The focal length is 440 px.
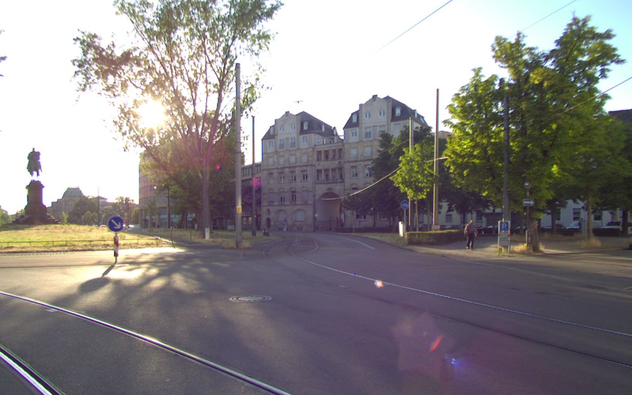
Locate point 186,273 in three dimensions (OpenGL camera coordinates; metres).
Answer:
(-3.68, -2.09, -12.07)

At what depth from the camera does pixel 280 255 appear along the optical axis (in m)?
19.7

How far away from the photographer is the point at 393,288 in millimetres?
9644

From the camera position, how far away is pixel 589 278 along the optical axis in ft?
39.8

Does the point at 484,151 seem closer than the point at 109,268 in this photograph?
No

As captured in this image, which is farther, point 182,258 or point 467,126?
point 467,126

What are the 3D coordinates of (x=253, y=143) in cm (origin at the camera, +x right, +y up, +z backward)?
(-610, 506, -4231)

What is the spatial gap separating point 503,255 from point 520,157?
18.5 feet

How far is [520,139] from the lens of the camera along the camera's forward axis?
77.9 feet

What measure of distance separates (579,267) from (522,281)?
4.98 metres

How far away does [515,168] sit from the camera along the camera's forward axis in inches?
966

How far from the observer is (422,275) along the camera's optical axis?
1209 cm

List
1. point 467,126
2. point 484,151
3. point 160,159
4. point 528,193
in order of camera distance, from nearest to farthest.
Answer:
point 528,193 → point 484,151 → point 467,126 → point 160,159

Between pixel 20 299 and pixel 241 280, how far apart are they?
4.66 m

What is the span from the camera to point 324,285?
9.83 meters

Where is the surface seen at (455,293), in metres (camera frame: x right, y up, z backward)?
(2.77, -1.88, -8.88)

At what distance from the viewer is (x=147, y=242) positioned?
2907cm

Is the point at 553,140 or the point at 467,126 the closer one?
the point at 553,140

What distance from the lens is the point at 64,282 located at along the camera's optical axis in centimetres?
1007

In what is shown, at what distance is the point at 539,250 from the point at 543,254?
8.88ft

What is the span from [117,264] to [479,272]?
12.3 meters

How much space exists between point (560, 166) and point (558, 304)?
21160 mm

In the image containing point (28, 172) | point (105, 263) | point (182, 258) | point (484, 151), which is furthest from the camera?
point (28, 172)
